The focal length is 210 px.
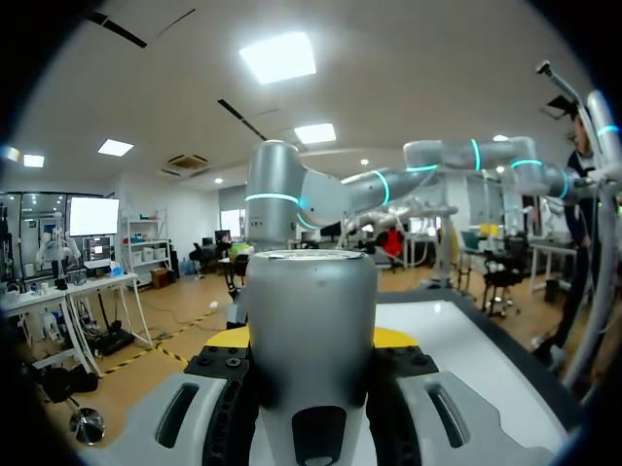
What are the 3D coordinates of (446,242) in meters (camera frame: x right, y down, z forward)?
(1.484, 0.096, 1.917)

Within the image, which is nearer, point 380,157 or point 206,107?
point 206,107

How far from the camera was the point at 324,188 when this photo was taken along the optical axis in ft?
1.342

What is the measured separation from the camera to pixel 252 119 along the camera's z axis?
98.55 inches

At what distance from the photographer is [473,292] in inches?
85.31

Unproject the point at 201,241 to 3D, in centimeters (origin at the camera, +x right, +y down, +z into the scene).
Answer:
(-306.2, 22.4, 516.8)

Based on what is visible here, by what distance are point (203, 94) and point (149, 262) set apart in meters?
3.518

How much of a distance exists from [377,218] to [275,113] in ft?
6.522

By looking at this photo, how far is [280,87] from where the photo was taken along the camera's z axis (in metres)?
1.872

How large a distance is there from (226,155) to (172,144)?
1.205 metres

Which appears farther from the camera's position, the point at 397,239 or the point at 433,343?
the point at 397,239

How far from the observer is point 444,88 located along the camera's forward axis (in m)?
1.602

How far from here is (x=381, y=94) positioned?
2.025 metres

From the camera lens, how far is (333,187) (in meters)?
0.416

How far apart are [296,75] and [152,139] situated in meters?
2.386

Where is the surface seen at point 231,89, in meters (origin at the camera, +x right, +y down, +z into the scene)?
(-0.879, -1.585, 1.731)

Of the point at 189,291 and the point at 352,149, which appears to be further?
the point at 352,149

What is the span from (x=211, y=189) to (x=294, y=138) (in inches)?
132.22

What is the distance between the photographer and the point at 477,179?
3.742 meters

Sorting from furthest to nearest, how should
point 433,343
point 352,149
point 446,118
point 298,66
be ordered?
point 352,149 → point 446,118 → point 298,66 → point 433,343

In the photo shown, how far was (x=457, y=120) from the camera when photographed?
87.96 inches

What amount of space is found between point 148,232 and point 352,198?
16.636 ft

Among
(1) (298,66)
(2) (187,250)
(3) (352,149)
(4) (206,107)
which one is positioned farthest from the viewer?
(2) (187,250)
